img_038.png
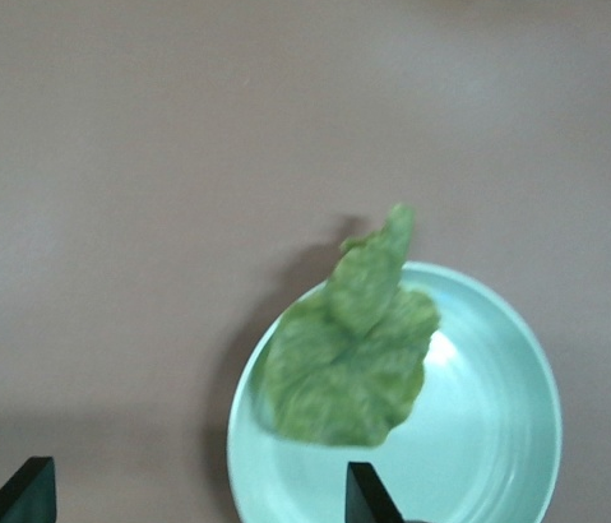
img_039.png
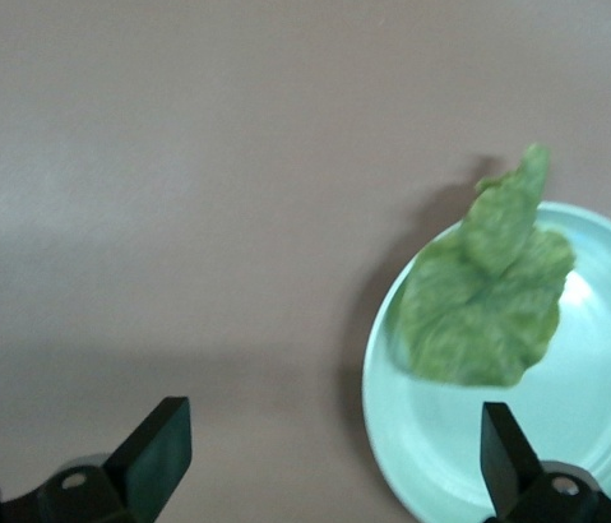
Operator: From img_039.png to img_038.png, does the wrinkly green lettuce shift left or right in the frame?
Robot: Left.
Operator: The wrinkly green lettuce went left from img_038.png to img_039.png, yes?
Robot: No.
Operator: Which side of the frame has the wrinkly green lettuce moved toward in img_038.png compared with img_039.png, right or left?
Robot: Left.
